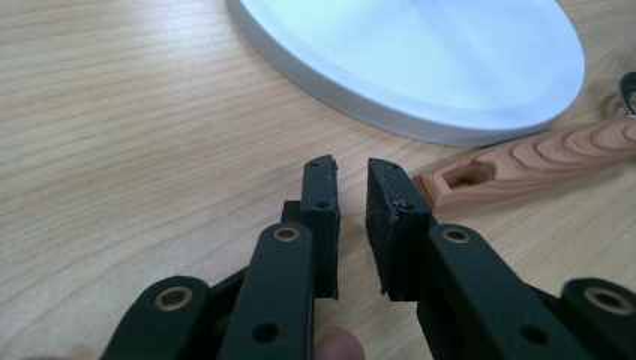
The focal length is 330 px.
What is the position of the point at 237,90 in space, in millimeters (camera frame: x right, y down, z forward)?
(-32, -35, 129)

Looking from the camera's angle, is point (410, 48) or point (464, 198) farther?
point (410, 48)

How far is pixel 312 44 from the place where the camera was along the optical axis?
0.443ft

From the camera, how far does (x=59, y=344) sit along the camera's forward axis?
0.255ft

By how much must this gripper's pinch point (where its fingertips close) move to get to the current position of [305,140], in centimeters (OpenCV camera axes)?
(-1.5, -2.3, 1.1)

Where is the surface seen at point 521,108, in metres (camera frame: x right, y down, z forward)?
(0.093, -0.033, 0.149)

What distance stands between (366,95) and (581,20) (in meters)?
0.22

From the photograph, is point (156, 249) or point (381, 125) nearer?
point (156, 249)

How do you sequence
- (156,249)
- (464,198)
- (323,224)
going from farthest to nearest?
(464,198) > (156,249) > (323,224)

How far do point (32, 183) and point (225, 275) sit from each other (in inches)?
2.47

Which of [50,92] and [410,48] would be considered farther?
[410,48]

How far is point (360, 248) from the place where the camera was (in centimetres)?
10.8

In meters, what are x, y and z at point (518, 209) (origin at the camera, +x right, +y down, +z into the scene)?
(0.081, 0.012, 0.132)

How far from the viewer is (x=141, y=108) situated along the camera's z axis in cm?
11.5

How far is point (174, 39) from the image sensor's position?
0.442ft

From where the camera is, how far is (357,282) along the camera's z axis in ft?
0.34

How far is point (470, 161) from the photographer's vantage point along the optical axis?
0.13 m

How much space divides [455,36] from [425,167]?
8.2cm

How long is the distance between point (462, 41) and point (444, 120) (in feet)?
0.21

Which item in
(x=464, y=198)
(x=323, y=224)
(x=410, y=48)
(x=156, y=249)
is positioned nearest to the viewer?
(x=323, y=224)

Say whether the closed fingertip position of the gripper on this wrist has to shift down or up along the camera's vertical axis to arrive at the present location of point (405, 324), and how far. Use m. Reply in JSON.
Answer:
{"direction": "down", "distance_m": 0.037}

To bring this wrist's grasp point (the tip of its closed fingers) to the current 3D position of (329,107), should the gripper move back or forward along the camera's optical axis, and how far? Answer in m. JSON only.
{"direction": "forward", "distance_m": 0.022}

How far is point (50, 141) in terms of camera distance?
0.10 m

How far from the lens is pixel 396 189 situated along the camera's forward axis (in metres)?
0.08

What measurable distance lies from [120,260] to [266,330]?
0.06 m

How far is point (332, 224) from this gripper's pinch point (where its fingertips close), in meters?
0.04
